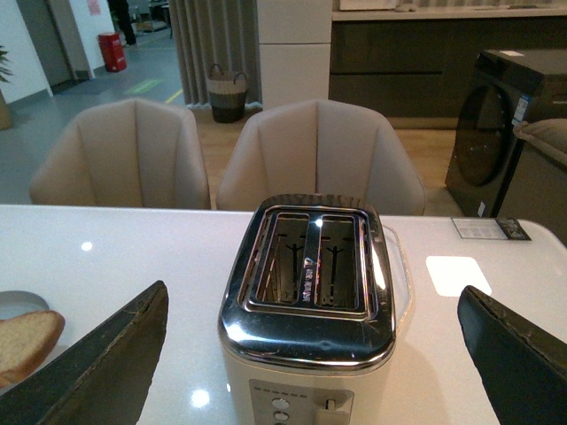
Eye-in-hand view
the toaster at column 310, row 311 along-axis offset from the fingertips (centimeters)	14.5
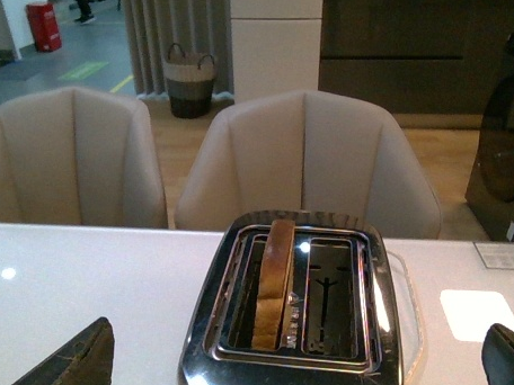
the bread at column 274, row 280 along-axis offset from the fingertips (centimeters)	20.0
